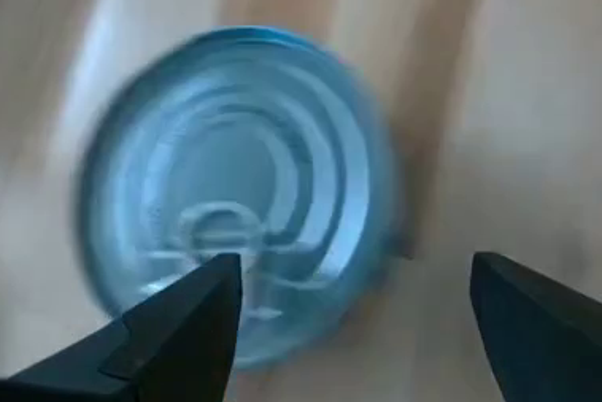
> Is the gripper to the left of the silver-lidded tin @ [235, 239] in the image?
no
> What depth would a depth sensor at the camera report for the silver-lidded tin @ [235, 239]? Round it.
approximately 12 centimetres
